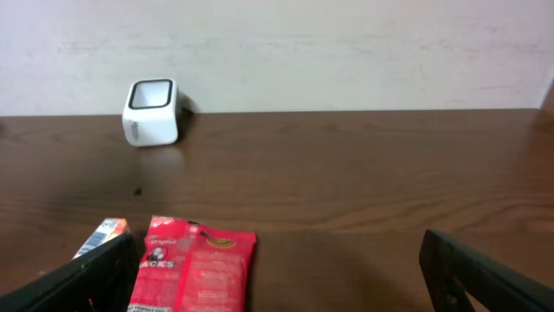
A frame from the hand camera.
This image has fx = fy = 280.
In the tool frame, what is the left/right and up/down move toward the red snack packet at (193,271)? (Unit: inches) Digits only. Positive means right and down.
(-2.7, 4.6)
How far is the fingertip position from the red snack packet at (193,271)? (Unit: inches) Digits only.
6.7
